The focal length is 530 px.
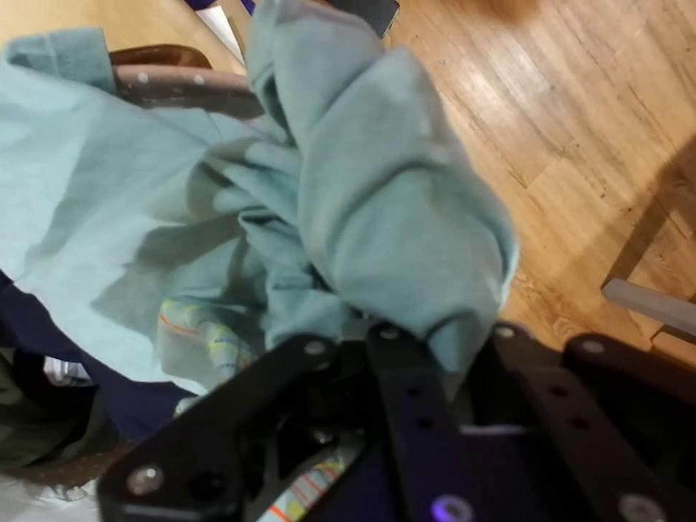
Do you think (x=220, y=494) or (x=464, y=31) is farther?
(x=464, y=31)

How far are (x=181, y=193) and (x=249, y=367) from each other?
3.02 inches

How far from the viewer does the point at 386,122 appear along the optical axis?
0.443 feet

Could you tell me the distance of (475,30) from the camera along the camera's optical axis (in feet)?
3.968

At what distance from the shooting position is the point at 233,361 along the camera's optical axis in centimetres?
15.9

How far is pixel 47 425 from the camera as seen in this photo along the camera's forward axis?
0.442 metres

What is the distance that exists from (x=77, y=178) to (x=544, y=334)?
4.772 feet

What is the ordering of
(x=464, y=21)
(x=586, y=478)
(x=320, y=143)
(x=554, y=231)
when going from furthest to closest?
(x=554, y=231) > (x=464, y=21) > (x=320, y=143) > (x=586, y=478)

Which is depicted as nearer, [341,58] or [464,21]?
[341,58]

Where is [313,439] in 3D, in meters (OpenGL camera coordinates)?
(-0.008, -0.041, -0.121)

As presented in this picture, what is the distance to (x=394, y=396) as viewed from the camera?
0.097 m

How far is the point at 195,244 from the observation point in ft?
0.580

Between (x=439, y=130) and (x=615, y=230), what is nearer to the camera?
(x=439, y=130)

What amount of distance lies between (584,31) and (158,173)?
4.459 ft

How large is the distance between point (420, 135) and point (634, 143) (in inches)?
57.62

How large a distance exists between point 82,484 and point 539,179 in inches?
47.27

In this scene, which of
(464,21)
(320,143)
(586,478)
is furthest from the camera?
(464,21)

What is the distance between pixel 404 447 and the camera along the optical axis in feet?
0.270

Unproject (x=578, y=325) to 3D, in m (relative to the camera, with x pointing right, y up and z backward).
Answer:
(0.632, -0.176, -1.491)

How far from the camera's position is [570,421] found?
0.092m

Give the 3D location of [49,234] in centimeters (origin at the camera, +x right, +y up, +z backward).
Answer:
(-10.5, 0.9, -18.3)

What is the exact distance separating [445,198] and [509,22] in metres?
1.256

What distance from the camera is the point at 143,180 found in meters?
0.178
